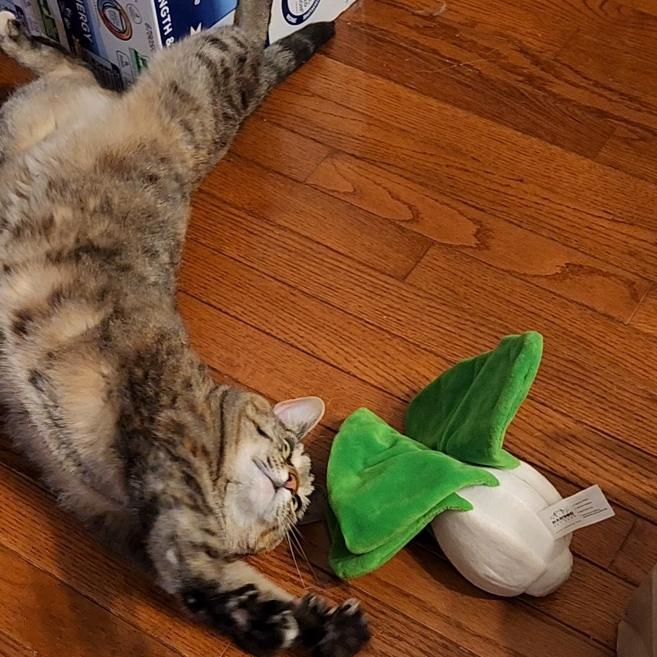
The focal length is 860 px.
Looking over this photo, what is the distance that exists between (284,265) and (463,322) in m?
0.34

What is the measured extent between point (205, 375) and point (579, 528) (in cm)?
58

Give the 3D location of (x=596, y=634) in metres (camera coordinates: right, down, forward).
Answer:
(0.37, 0.43, 1.21)

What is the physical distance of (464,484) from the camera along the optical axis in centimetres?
113

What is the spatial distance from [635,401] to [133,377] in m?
0.80

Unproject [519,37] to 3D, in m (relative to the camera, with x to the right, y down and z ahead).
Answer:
(0.42, -0.64, 1.88)

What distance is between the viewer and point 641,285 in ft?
4.98

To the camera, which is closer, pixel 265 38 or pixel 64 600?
pixel 64 600

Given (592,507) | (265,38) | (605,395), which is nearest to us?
(592,507)

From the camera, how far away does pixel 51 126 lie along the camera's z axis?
5.13 feet

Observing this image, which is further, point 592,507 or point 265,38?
point 265,38

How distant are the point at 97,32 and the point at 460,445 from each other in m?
1.11

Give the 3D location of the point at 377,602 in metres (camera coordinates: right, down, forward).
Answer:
(0.07, 0.39, 1.23)

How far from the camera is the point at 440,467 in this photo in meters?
1.15

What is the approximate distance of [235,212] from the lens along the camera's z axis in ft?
5.35

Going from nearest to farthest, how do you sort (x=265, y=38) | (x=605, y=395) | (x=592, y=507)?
(x=592, y=507) < (x=605, y=395) < (x=265, y=38)

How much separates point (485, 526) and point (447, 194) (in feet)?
2.40

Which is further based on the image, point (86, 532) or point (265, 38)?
point (265, 38)

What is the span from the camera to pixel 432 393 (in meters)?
1.32

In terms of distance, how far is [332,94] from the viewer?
1.80 metres

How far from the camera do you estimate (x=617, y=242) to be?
1.57 meters

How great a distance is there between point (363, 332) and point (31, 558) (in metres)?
0.63

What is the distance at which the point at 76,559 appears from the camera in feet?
4.13
